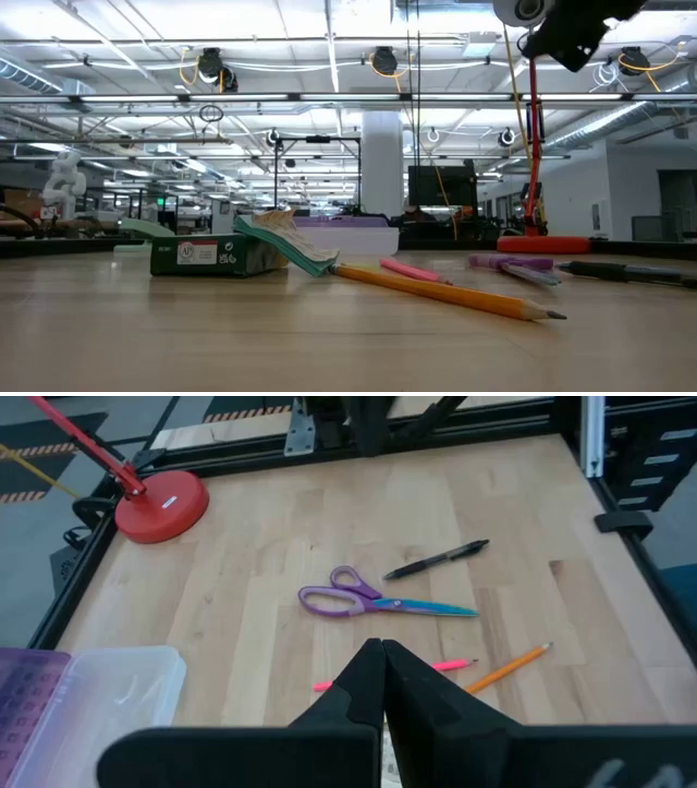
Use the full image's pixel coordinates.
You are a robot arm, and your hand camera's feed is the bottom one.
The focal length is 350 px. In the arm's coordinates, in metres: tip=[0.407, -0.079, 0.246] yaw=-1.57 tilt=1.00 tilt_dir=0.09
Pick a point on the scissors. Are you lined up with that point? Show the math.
Scissors: at (370, 600)
Where the gripper would land if it went straight down: (400, 787)
Gap right in the image ≈ -0.020 m
Gap up in the image ≈ 0.194 m
Image right, in the arm's axes = (cos(yaw), sin(yaw)) = (cos(-1.57), sin(-1.57)) = (0.001, -1.000)
Image up, in the arm's axes = (-sin(yaw), cos(yaw)) = (1.000, 0.001)
Move = gap right × image right + gap up × image up = -0.020 × (0.001, -1.000) + 0.194 × (1.000, 0.001) = (0.194, 0.020) m
New position = tip + move = (0.407, -0.079) + (0.194, 0.020) = (0.601, -0.059) m
Length of the move = √(0.194² + 0.020²) = 0.195 m
Lined up (within 0.02 m)? 0.195 ≥ 0.02, so no
